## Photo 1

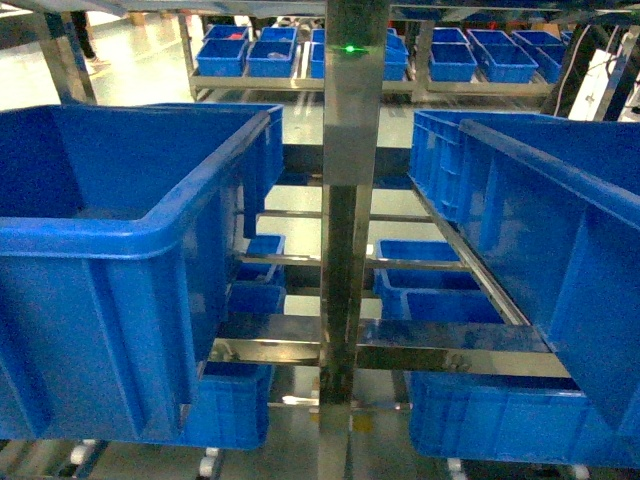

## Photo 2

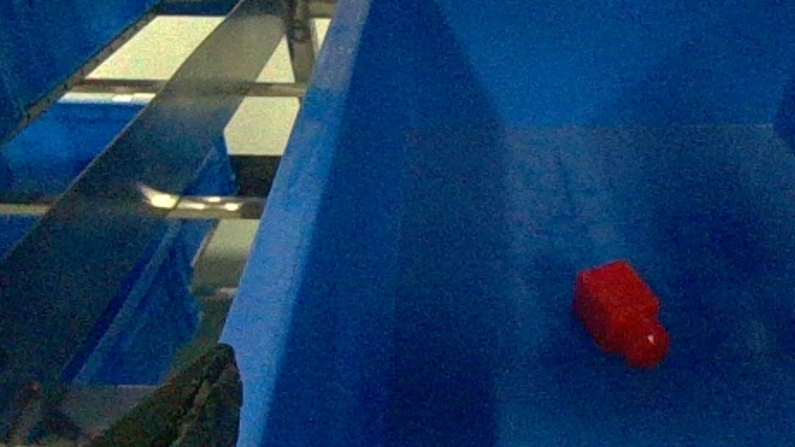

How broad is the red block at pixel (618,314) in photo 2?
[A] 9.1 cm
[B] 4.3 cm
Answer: B
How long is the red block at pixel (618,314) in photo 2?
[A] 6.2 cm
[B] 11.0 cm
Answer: A
